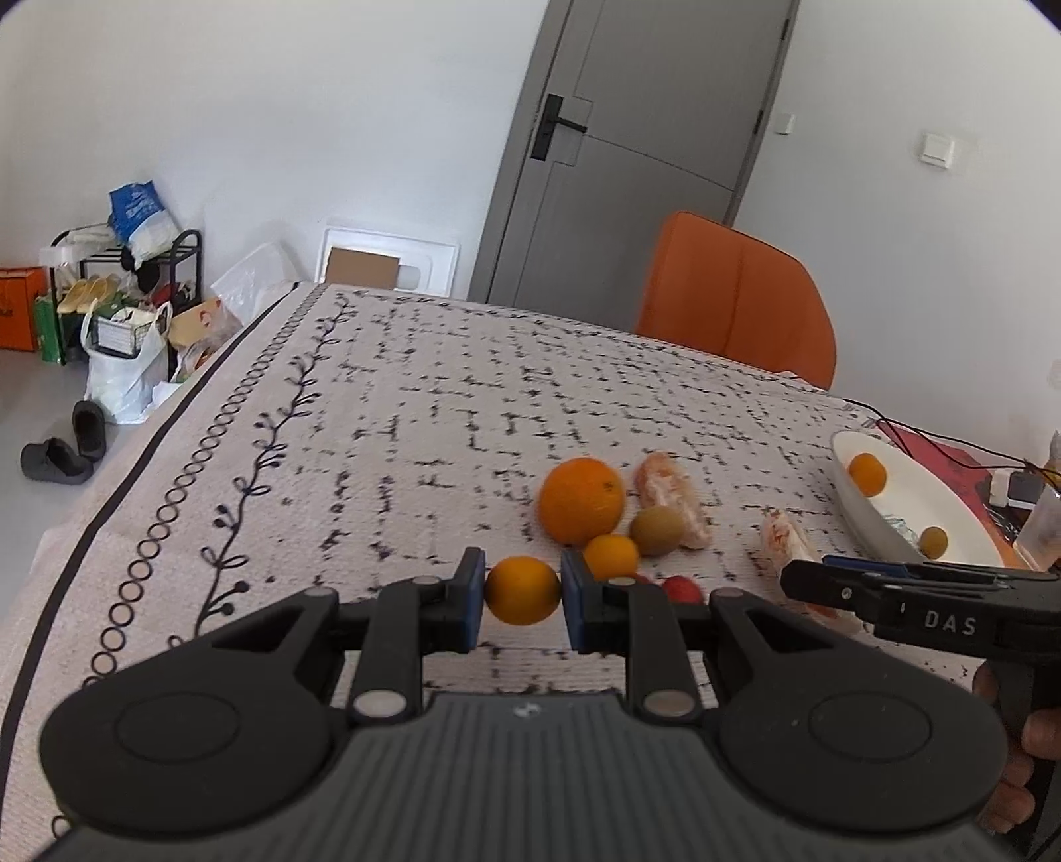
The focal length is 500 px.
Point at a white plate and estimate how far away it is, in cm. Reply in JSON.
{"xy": [915, 498], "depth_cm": 35.7}
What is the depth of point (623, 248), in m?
1.644
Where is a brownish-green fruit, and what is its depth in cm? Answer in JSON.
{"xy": [657, 528], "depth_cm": 23.0}
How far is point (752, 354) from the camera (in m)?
0.863
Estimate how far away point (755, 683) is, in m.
0.060
